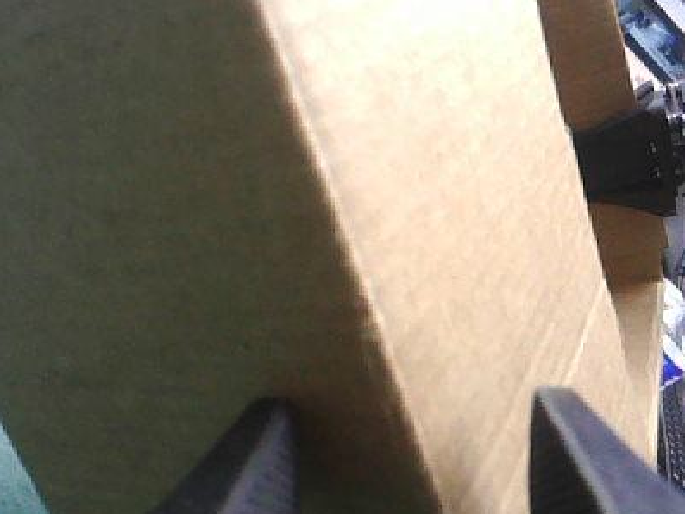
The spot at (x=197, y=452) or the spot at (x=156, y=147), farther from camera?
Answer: spot at (x=197, y=452)
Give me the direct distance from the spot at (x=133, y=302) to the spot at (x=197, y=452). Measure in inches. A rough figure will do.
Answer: 1
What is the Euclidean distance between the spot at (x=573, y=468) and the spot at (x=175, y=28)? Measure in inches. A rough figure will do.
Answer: 3
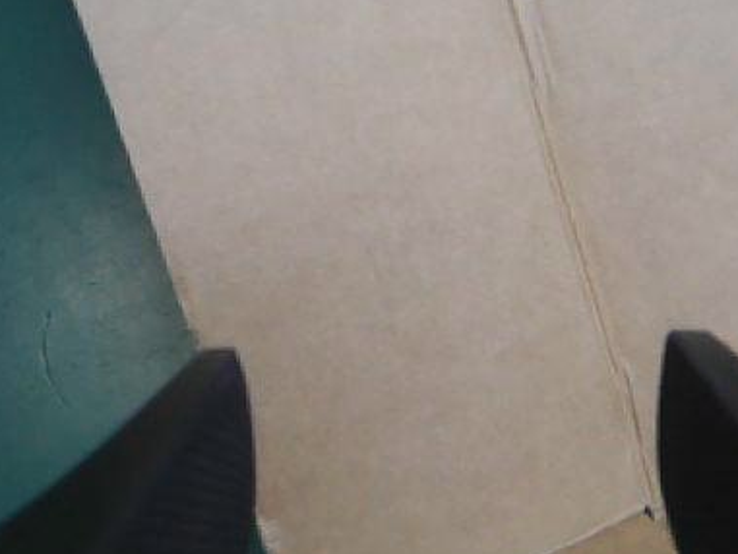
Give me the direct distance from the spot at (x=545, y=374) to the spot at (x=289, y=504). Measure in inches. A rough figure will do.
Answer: 3
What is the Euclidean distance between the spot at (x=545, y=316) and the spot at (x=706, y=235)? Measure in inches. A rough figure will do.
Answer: 2
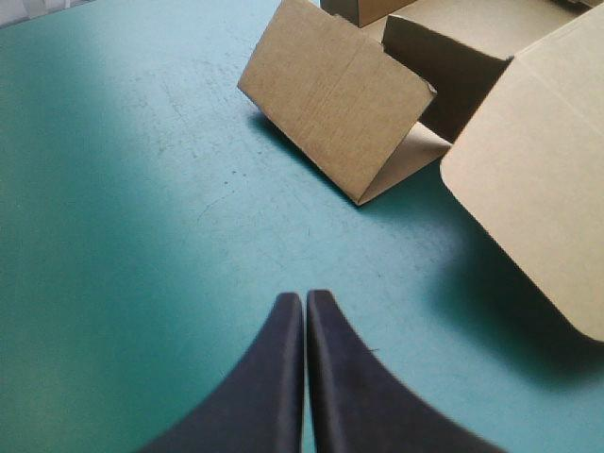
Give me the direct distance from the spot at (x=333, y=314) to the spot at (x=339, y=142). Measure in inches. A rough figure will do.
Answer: 11
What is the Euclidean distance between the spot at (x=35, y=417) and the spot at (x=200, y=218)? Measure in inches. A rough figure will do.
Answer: 6
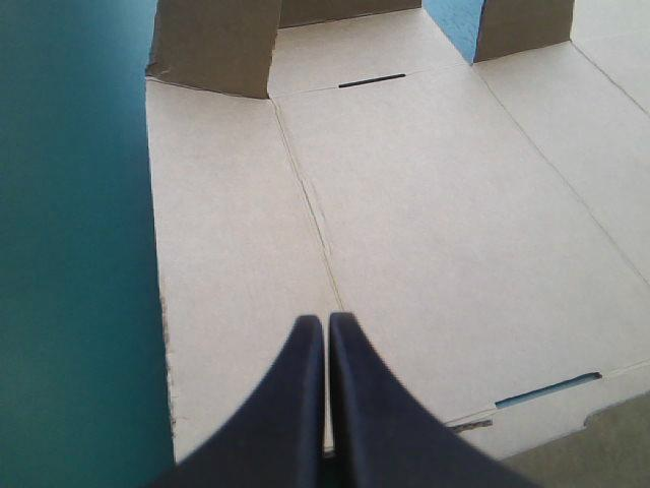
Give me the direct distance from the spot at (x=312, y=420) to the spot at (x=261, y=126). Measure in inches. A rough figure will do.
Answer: 14
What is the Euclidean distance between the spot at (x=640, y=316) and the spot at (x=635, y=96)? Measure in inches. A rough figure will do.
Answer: 9
